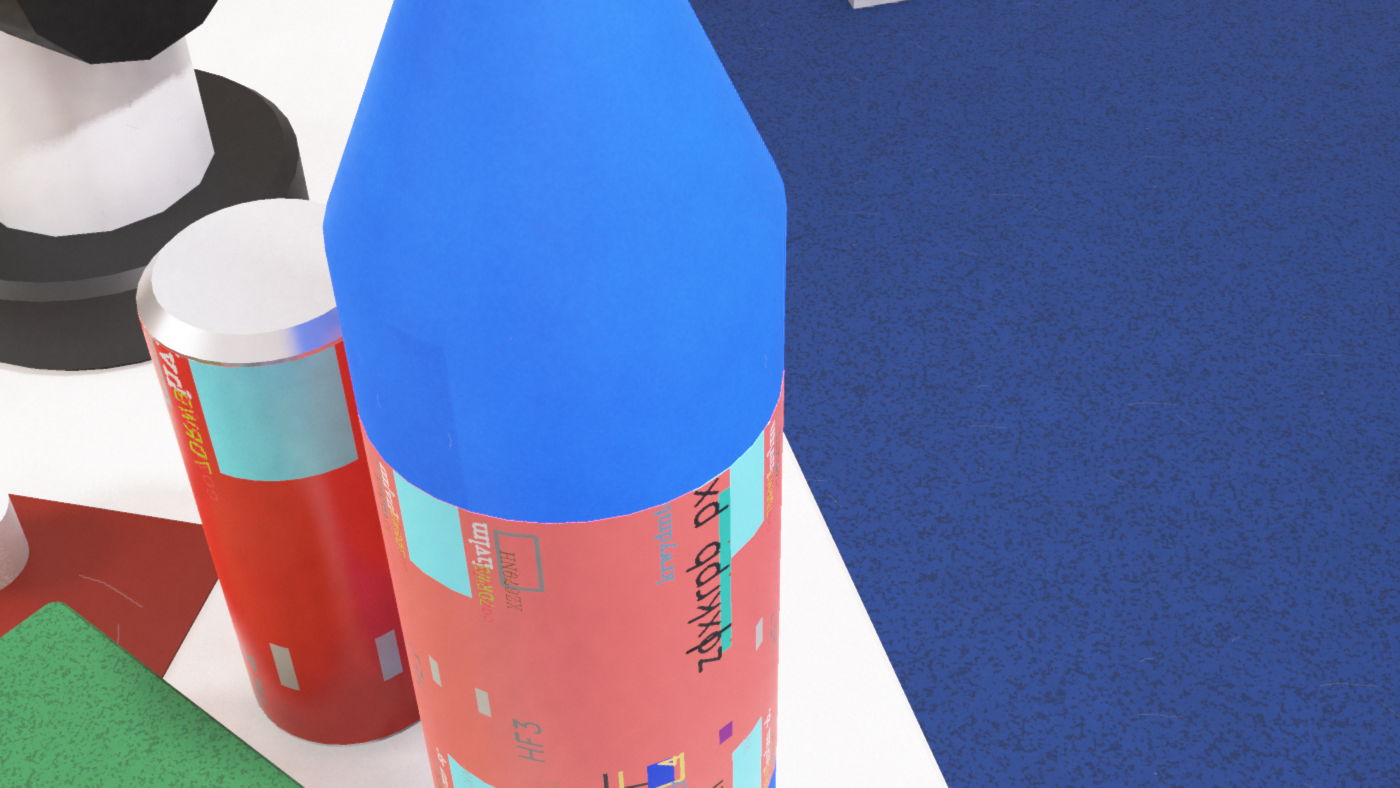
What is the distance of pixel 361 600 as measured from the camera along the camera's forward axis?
0.40 meters

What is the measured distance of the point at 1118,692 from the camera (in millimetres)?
1539

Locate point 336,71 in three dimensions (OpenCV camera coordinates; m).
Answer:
(-0.137, -0.122, 0.666)

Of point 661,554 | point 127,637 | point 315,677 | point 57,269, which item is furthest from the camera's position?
point 57,269

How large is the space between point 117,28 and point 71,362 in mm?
110

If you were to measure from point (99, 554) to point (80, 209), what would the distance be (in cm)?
11.1

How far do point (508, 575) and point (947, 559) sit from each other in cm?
139.0

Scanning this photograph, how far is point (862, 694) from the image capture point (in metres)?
0.45

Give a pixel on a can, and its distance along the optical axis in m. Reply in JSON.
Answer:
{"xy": [280, 467], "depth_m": 0.367}

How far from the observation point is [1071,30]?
2.34 metres

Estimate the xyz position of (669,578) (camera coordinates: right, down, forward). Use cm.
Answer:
(-0.5, 3.2, 30.2)

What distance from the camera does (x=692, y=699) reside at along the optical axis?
0.33 metres

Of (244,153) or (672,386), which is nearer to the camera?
(672,386)

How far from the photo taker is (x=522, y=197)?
0.25 m

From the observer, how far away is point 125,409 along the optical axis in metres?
0.53

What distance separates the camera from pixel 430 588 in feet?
1.02

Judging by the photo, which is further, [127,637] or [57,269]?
[57,269]

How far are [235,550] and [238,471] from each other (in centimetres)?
2.8
